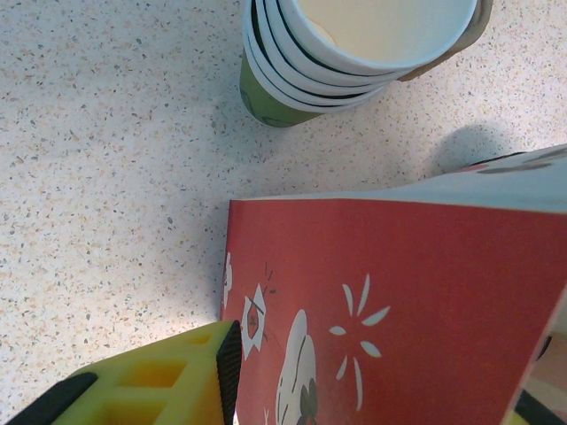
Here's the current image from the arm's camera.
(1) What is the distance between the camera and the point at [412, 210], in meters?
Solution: 0.060 m
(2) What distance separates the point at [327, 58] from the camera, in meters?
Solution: 0.132 m
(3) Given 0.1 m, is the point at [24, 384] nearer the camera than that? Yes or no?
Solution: no
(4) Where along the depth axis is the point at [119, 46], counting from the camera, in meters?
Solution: 0.263 m
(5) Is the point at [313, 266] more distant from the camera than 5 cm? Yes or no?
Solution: yes
